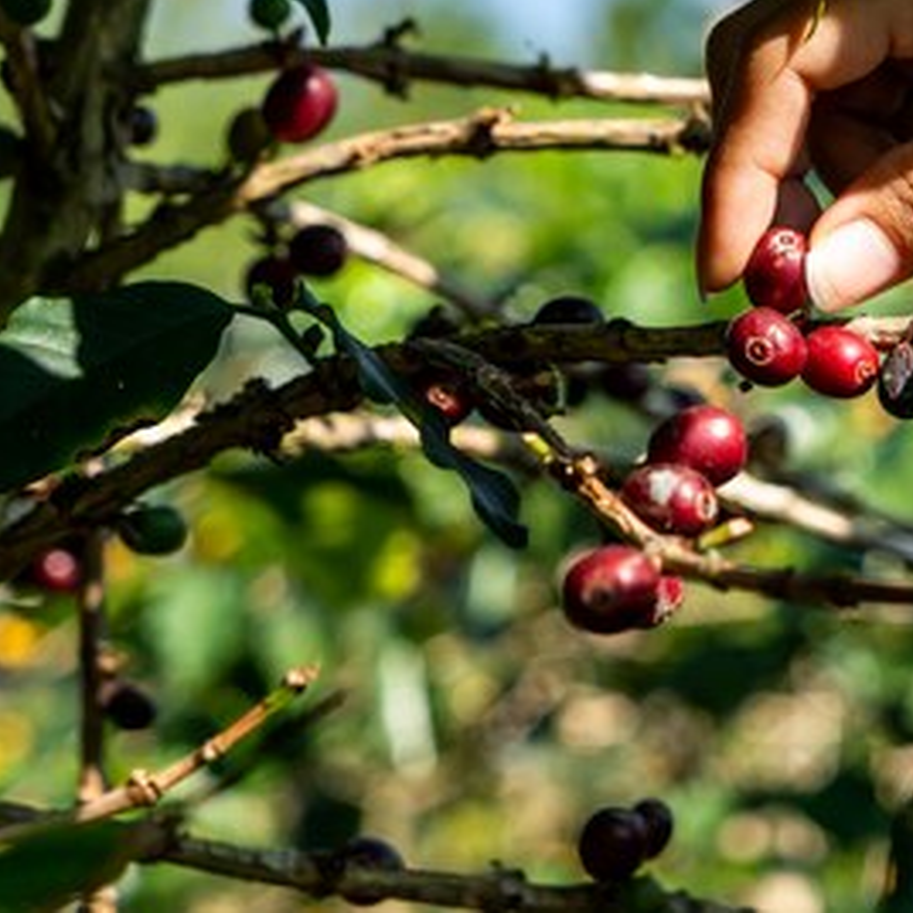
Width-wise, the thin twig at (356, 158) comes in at 0.7cm.
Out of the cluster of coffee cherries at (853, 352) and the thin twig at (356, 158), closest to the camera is the cluster of coffee cherries.
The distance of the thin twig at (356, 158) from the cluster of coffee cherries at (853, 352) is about 18.3cm.
